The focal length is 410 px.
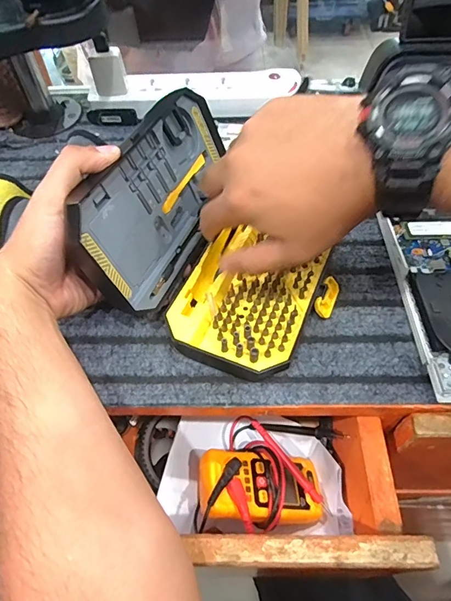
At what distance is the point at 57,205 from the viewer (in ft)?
0.886

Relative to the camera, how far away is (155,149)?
32.6 cm

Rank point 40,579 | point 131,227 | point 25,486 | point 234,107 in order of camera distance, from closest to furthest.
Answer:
point 40,579 < point 25,486 < point 131,227 < point 234,107

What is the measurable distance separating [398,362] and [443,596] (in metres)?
0.847

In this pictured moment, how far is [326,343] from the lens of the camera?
0.338 m

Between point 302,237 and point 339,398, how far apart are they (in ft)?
0.449

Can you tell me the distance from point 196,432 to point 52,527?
0.694 feet

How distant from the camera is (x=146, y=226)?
0.324m

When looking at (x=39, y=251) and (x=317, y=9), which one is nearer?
(x=39, y=251)

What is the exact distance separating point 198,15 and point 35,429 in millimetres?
722

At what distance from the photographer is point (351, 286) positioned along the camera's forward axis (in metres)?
0.370

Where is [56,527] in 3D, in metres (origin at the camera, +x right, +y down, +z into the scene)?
(-0.083, 0.112, 0.204)

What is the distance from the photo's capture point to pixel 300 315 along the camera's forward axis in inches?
13.05

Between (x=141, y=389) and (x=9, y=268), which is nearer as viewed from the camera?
(x=9, y=268)

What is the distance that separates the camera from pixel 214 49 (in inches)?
32.24

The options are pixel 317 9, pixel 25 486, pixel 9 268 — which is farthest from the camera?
pixel 317 9

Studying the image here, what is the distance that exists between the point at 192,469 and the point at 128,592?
19.5 centimetres

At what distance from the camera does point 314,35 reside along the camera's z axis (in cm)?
233.8

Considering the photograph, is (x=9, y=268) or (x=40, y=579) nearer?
(x=40, y=579)

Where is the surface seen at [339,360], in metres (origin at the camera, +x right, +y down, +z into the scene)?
(0.091, 0.048, 0.329)

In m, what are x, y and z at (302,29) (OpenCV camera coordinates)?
(0.383, -1.359, 2.070)

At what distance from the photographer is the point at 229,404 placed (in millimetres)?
311

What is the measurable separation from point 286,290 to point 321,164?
0.140m
